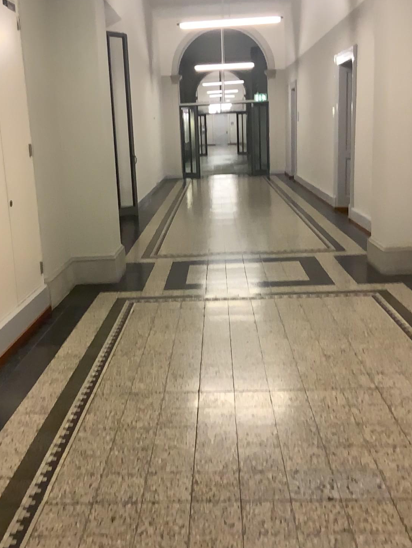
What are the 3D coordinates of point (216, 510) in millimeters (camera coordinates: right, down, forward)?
(41, 943, 2459)

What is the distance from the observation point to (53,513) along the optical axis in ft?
8.09

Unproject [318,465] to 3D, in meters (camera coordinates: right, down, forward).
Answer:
(0.50, 0.86, 2.76)

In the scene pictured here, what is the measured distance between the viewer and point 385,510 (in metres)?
2.44

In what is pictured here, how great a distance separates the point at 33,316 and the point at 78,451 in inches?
85.1

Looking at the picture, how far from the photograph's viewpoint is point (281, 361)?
394 cm

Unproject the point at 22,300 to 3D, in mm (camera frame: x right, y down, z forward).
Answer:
(-1416, 200, 4608)

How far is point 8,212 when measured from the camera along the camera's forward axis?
430cm

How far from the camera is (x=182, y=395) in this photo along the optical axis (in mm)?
3492

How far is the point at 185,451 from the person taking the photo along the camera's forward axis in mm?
2899

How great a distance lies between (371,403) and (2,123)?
3.05m

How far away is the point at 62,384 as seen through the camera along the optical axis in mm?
3677

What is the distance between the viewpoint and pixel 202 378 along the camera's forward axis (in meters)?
3.71

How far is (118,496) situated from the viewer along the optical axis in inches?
101
